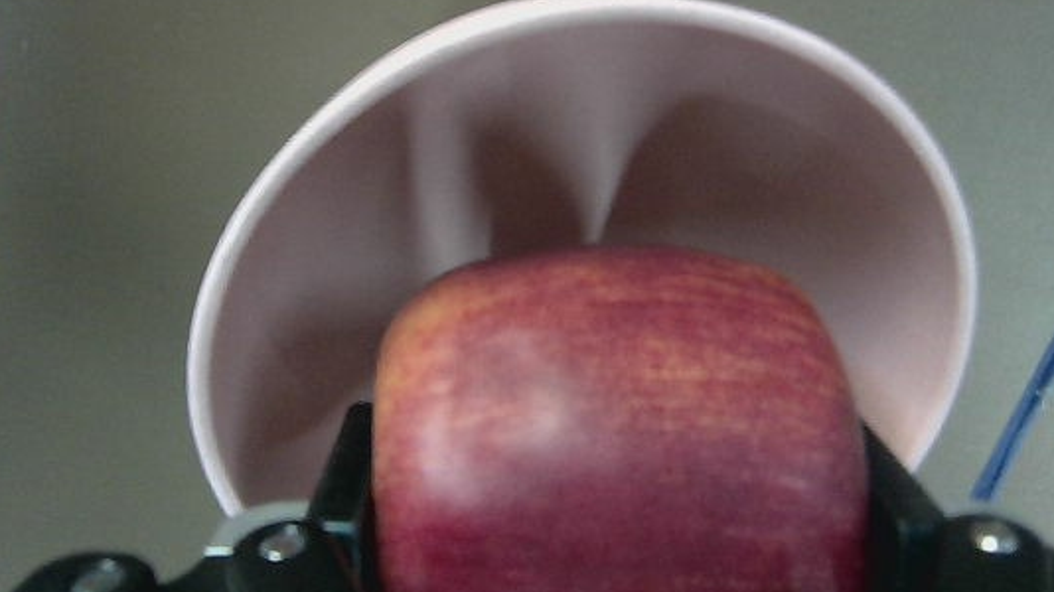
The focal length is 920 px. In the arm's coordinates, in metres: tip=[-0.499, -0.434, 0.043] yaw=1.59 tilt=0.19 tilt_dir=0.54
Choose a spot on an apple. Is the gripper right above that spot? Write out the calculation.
Apple: pixel (616, 466)
Going straight down, the gripper lands at: (599, 447)
Gap right in the picture: about -0.004 m
Gap up in the picture: about 0.022 m (measured in the arm's xy plane; from this camera angle, the point appears below the landing spot)
Picture right, in the arm's axes = (cos(yaw), sin(yaw)) = (cos(1.59), sin(1.59)) = (-0.019, 1.000)
Picture up, in the arm's axes = (-sin(yaw), cos(yaw)) = (-1.000, -0.019)
Move = gap right * picture right + gap up * picture up = -0.004 * (-0.019, 1.000) + 0.022 * (-1.000, -0.019) = (-0.022, -0.004) m
New position = tip + move = (-0.499, -0.434) + (-0.022, -0.004) = (-0.521, -0.438) m
Length of the move = sqrt((-0.022)^2 + (-0.004)^2) = 0.022 m
Lined up (within 0.02 m)? 0.022 >= 0.02, so no
